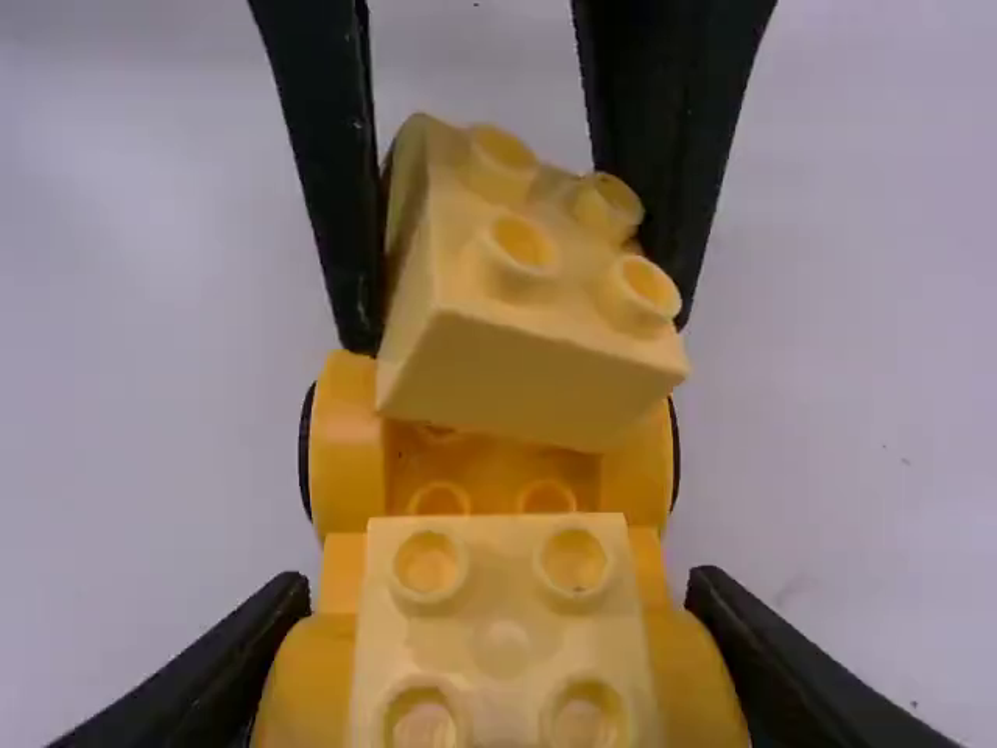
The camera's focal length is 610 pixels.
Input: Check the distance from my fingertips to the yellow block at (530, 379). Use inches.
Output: 1.7
